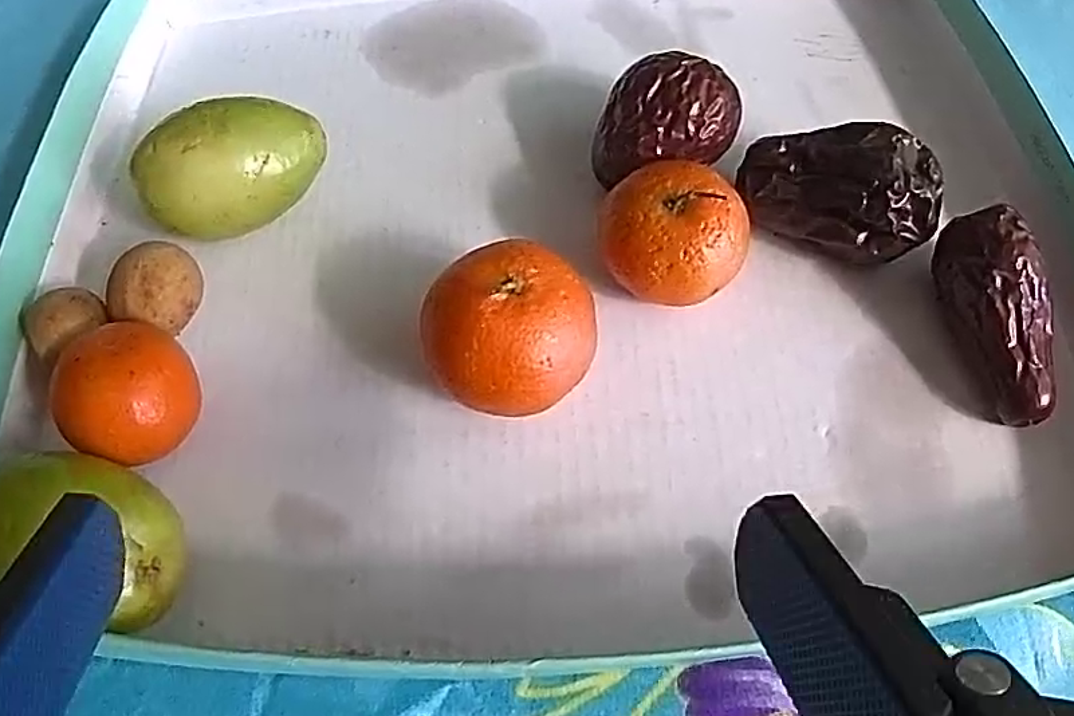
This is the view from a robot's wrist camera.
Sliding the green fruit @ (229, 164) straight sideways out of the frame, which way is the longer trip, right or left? right
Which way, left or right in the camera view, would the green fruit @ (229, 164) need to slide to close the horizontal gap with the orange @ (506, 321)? right
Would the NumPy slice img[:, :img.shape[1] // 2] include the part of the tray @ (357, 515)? yes
